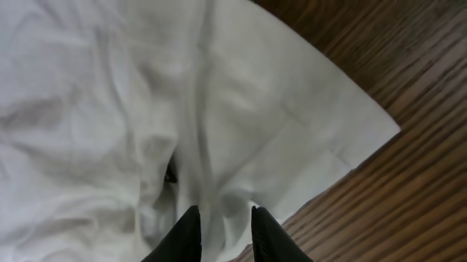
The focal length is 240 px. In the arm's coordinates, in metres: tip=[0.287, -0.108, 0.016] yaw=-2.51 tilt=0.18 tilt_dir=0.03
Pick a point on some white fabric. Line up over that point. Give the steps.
White fabric: at (140, 77)
Spot straight below the gripper: (239, 181)
Offset right in the image ≈ -0.048 m
Offset up in the image ≈ 0.050 m
Image right, in the arm's axes = (cos(yaw), sin(yaw)) = (cos(-2.51), sin(-2.51)) = (-0.807, -0.590)
Image up, in the arm's axes = (-sin(yaw), cos(yaw)) = (0.590, -0.807)
Move = offset right * image right + offset up * image up = -0.048 * (-0.807, -0.590) + 0.050 * (0.590, -0.807) = (0.068, -0.012) m
New position = tip + move = (0.287, -0.108) + (0.068, -0.012) = (0.355, -0.120) m
Distance to move = sqrt(0.068^2 + (-0.012)^2) = 0.069 m
Lined up before the move (within 0.02 m)? 0.069 >= 0.02, so no
